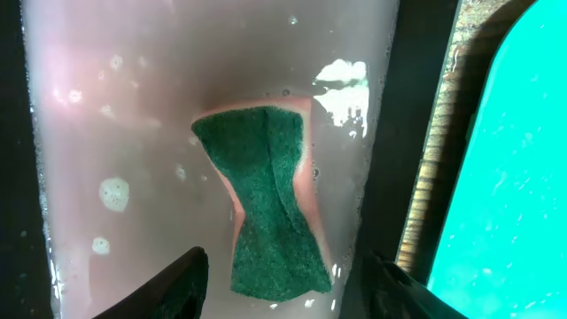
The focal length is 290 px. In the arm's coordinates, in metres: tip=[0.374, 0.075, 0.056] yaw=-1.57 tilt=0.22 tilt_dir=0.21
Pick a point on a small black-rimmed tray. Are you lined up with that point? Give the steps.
Small black-rimmed tray: at (412, 133)
Going straight down, the gripper lands at: (284, 228)
Error right in the image: about 0.048 m
Error up in the image: about 0.040 m
Image right, in the arm's axes = (cos(yaw), sin(yaw)) = (cos(-1.57), sin(-1.57)) = (0.001, -1.000)
Image up, in the arm's axes = (-sin(yaw), cos(yaw)) = (1.000, 0.001)
Move = error right * image right + error up * image up = 0.048 * (0.001, -1.000) + 0.040 * (1.000, 0.001) = (0.040, -0.048) m
Goal = tip + move = (0.374, 0.075) + (0.040, -0.048) = (0.414, 0.027) m
Length of the move = sqrt(0.040^2 + (-0.048)^2) = 0.062 m
Lined up (within 0.02 m)? 0.062 >= 0.02, so no
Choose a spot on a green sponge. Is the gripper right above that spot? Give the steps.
Green sponge: at (265, 185)
Going straight down, the gripper lands at: (284, 228)
Error right in the image: about -0.008 m
Error up in the image: about 0.018 m
Image right, in the arm's axes = (cos(yaw), sin(yaw)) = (cos(-1.57), sin(-1.57)) = (0.001, -1.000)
Image up, in the arm's axes = (-sin(yaw), cos(yaw)) = (1.000, 0.001)
Move = error right * image right + error up * image up = -0.008 * (0.001, -1.000) + 0.018 * (1.000, 0.001) = (0.018, 0.008) m
Goal = tip + move = (0.374, 0.075) + (0.018, 0.008) = (0.392, 0.083) m
Length of the move = sqrt(0.018^2 + 0.008^2) = 0.01970 m
Lined up (within 0.02 m)? 0.01970 < 0.02, so yes
